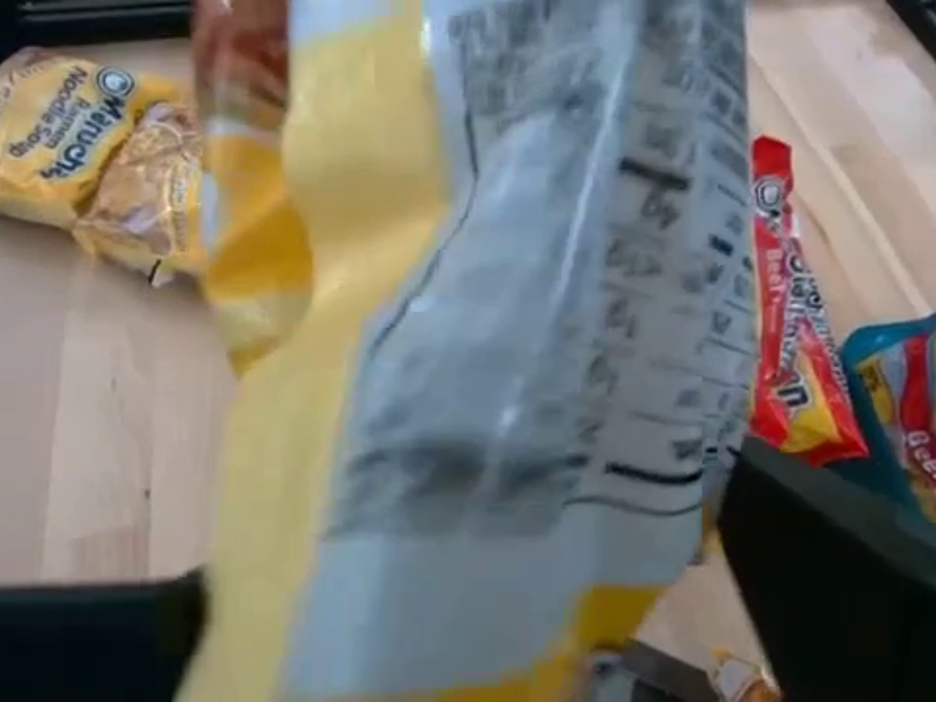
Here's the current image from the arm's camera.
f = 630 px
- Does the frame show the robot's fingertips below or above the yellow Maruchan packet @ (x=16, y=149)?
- below
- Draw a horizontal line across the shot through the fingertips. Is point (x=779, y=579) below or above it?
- below
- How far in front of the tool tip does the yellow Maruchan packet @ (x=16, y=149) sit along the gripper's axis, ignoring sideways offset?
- 282 mm
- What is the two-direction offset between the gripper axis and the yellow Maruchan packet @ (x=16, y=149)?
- 306 mm to the left, 38 mm up
